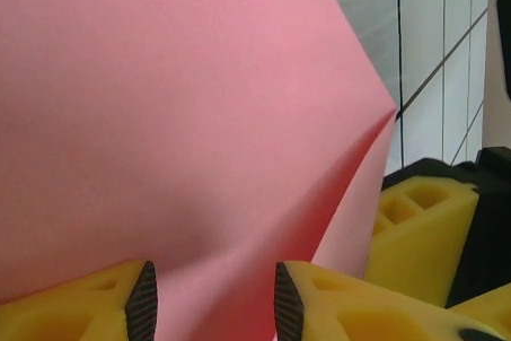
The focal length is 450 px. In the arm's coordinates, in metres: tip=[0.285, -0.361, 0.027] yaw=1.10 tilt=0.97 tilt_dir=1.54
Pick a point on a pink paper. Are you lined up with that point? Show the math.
Pink paper: pixel (132, 93)
Going straight down, the gripper lands at: (174, 265)
Offset right in the image ~ -0.010 m
Offset up in the image ~ 0.040 m
Image right, in the arm's axes = (cos(yaw), sin(yaw)) = (cos(1.10), sin(1.10)) = (0.454, 0.891)
Image up, in the arm's axes = (-sin(yaw), cos(yaw)) = (-0.891, 0.454)
Move = offset right * image right + offset up * image up = -0.010 * (0.454, 0.891) + 0.040 * (-0.891, 0.454) = (-0.040, 0.009) m
Target = tip + move = (0.285, -0.361) + (-0.040, 0.009) = (0.245, -0.352) m
Length of the move = sqrt((-0.040)**2 + 0.009**2) = 0.041 m
Lined up (within 0.02 m)? 0.041 >= 0.02, so no
